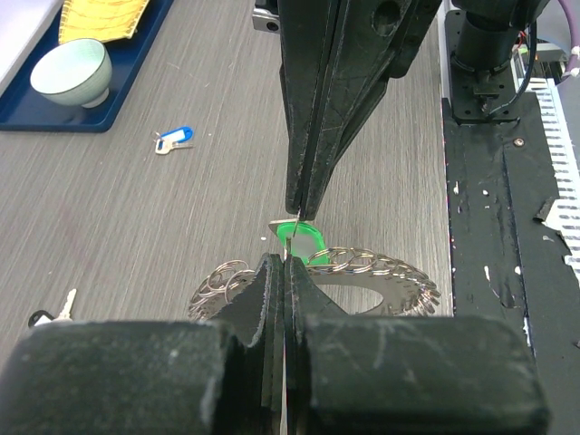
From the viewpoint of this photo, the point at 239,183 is 42 cm away.
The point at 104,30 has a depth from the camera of 59 cm.
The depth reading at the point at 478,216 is 36 cm.
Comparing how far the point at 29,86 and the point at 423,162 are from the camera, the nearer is the point at 423,162.
